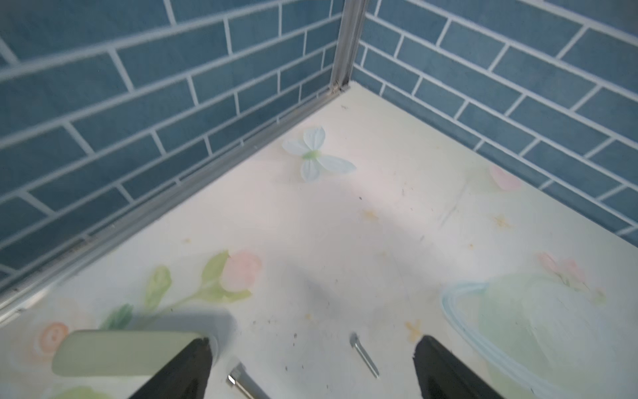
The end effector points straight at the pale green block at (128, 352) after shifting 15 centimeters to the left and 9 centimeters down.
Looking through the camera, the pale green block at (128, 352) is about 18 centimeters away.
